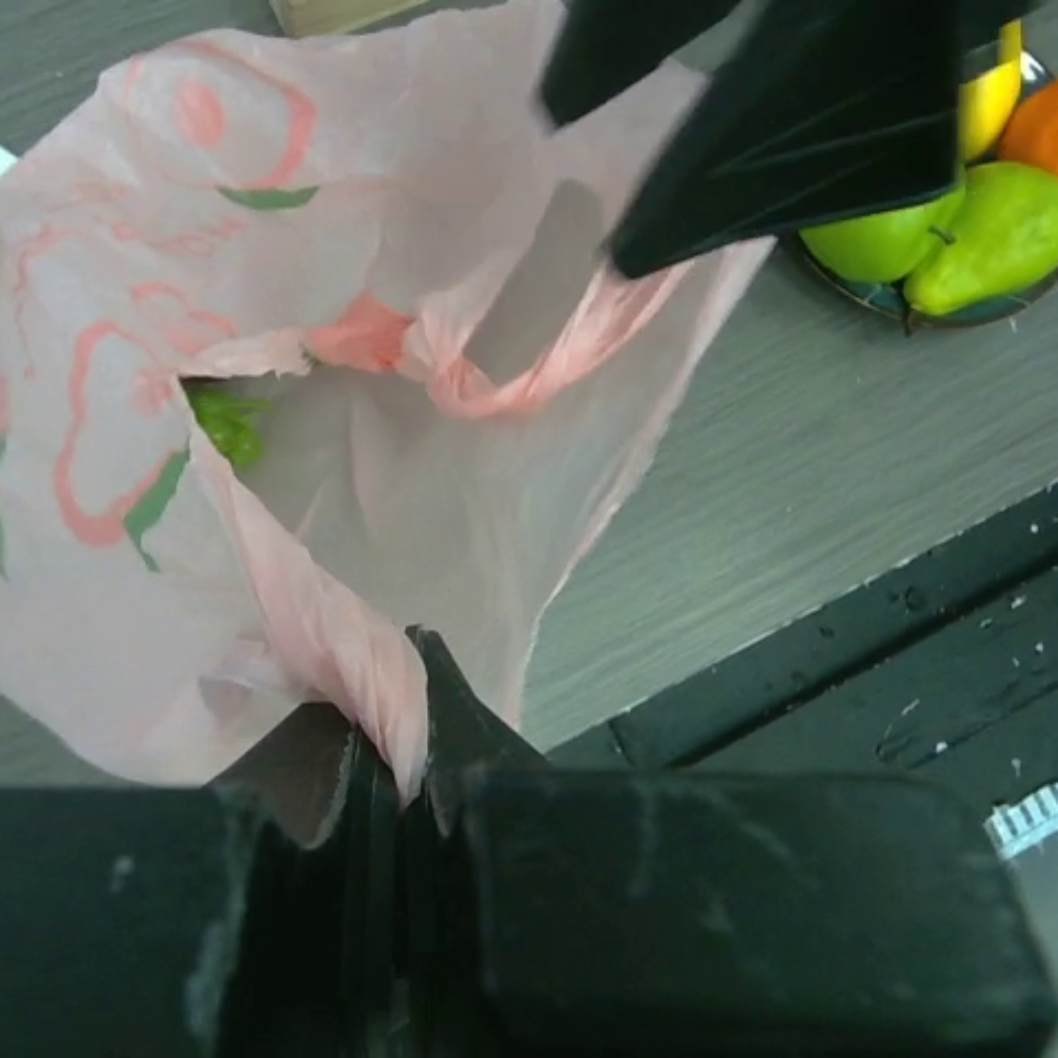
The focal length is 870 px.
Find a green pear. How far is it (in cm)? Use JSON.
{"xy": [1017, 221], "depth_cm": 45.6}
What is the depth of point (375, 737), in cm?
9.4
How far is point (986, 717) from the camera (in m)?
0.49
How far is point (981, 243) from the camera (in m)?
0.46
